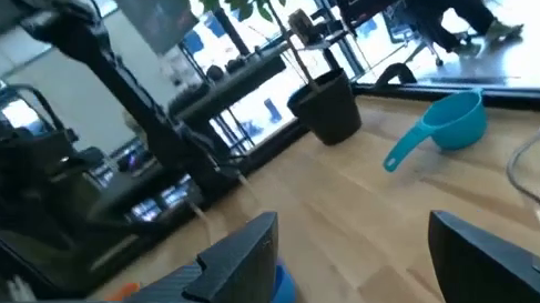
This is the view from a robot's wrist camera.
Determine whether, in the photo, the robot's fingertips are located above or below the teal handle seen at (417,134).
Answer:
below
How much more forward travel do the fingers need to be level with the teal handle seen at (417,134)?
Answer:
around 30.4 cm
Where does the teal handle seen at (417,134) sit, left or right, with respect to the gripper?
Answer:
right
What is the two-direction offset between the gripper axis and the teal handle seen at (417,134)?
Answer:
9.7 cm to the right / 5.8 cm down
